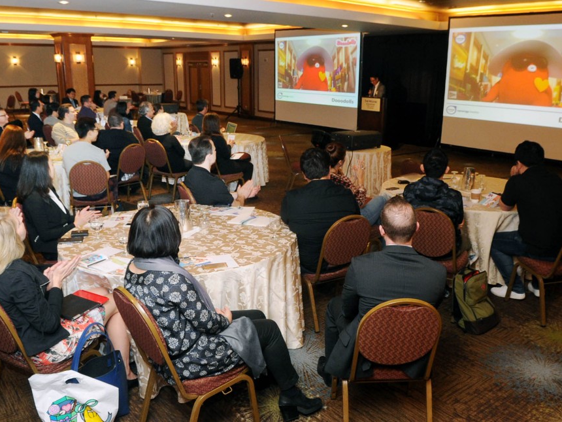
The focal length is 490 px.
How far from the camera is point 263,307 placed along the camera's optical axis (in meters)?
2.84

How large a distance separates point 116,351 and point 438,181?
2434mm

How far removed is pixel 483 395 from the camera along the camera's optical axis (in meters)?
2.71

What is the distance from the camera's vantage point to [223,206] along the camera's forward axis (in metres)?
3.84

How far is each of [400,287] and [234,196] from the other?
91.3 inches

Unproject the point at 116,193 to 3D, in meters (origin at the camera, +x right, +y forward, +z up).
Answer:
(-1.91, 5.79, 0.21)

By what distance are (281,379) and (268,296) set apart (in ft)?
1.67

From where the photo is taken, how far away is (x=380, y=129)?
1062 cm

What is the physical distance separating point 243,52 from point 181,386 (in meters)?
15.8

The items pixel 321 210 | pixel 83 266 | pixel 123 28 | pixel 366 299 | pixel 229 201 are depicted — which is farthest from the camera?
pixel 123 28

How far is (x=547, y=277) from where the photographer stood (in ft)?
11.3

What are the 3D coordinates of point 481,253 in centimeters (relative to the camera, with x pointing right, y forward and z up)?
(160, 392, -34)

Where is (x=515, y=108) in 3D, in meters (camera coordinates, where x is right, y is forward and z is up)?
(4.44, 9.26, 1.93)

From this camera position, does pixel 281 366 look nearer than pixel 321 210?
Yes

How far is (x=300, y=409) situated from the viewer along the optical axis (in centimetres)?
255

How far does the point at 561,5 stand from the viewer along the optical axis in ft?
28.5

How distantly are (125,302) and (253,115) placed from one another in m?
15.5

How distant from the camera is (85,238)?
10.1 ft

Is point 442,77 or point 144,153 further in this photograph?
point 442,77

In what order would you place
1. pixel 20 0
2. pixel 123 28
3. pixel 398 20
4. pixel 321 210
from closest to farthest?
1. pixel 321 210
2. pixel 20 0
3. pixel 398 20
4. pixel 123 28

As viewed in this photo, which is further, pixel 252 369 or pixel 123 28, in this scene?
pixel 123 28

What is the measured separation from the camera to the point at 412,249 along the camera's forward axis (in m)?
2.18

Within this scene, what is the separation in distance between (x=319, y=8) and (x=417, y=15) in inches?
109
